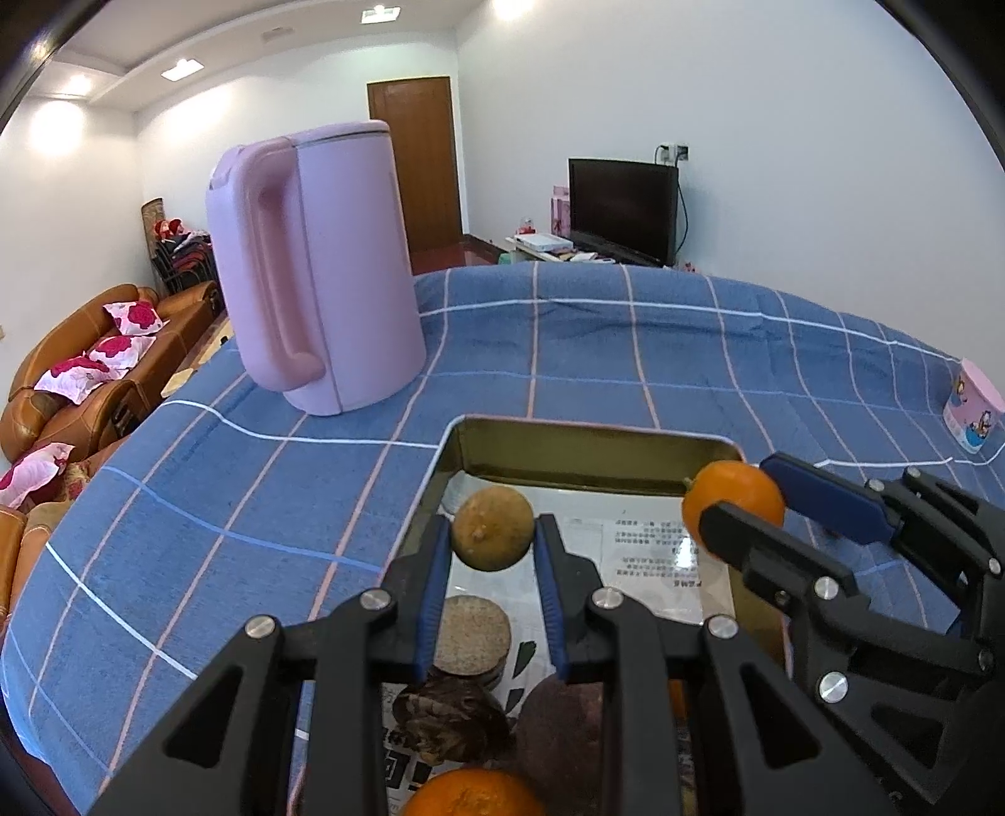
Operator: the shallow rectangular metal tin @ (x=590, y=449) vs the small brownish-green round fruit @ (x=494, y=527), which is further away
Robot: The shallow rectangular metal tin is the more distant one.
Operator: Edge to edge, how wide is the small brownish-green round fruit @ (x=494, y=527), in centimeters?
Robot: 2.4 cm wide.
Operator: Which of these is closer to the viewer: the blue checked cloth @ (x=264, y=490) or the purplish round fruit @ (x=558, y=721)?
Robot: It's the purplish round fruit.
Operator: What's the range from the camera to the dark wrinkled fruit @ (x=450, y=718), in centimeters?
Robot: 9.4 cm or so.
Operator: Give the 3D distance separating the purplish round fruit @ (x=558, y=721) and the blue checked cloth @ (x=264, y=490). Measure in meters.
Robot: I'd say 0.219 m.
